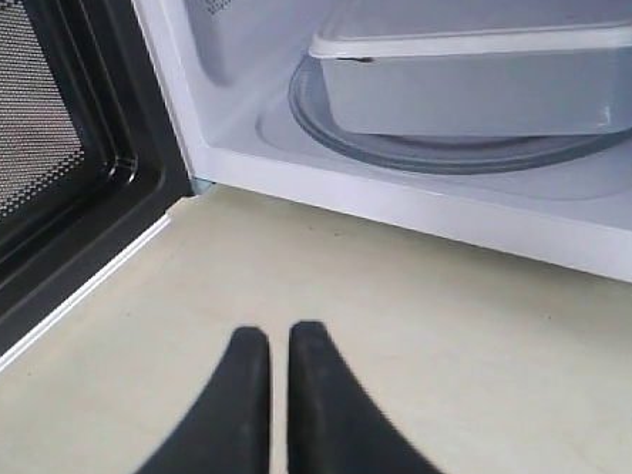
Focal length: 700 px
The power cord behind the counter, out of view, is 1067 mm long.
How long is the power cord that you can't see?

1067 mm

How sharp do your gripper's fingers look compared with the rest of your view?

The gripper's fingers look blurry, while the rest of the view is sharper.

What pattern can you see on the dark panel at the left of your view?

It has a fine mesh pattern of small dots.

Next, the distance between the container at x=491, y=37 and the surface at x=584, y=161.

8.6 cm.

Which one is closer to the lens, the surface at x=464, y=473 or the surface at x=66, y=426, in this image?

The surface at x=464, y=473.

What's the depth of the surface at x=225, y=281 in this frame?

44.3 cm.

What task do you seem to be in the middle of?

I seem to be putting a food container into a microwave or taking it out.

